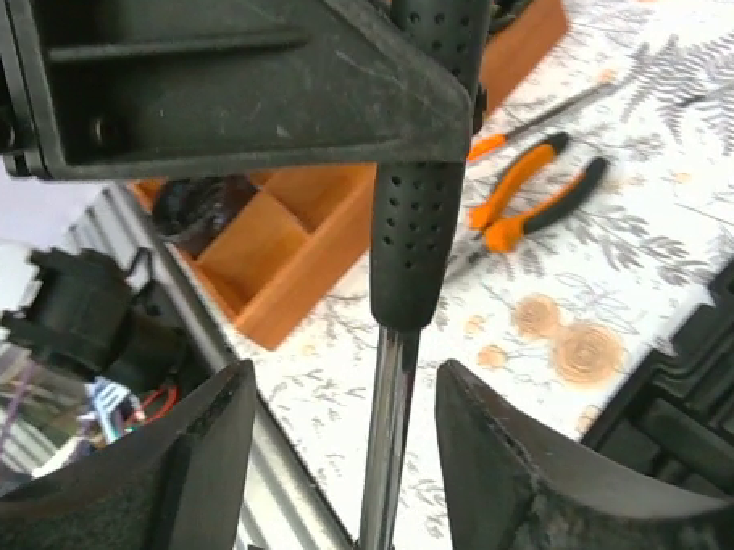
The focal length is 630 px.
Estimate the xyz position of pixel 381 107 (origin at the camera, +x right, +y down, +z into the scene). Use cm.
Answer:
(0.3, -3.1, 11.7)

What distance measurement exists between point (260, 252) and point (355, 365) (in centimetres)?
14.3

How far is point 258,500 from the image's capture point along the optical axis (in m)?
0.43

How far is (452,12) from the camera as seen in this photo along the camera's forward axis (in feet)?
0.37

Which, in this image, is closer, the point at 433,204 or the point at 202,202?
the point at 433,204

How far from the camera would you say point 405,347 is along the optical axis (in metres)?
0.15

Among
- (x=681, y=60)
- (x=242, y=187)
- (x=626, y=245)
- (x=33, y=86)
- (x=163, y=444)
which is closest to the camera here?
(x=163, y=444)

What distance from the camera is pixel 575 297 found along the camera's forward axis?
39.3 centimetres

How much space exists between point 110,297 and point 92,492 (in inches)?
16.23

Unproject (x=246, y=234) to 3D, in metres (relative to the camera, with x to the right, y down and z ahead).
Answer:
(-0.100, -0.033, 0.520)

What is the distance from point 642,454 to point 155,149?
27.8 cm

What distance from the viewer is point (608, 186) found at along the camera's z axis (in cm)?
41.8

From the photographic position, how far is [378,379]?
0.504 ft

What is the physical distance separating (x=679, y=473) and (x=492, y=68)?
30.7 centimetres

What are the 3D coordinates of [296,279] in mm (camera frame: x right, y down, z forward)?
(-53, 4, 467)

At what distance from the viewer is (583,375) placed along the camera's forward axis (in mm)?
368

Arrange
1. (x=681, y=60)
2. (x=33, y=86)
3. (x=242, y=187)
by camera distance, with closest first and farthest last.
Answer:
1. (x=33, y=86)
2. (x=681, y=60)
3. (x=242, y=187)

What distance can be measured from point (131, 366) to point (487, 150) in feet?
1.05

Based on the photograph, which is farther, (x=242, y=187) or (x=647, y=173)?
(x=242, y=187)

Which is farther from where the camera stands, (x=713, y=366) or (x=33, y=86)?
(x=713, y=366)

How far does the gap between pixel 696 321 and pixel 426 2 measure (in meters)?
0.27

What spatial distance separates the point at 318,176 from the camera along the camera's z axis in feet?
1.76

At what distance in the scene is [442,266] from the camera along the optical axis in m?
0.14
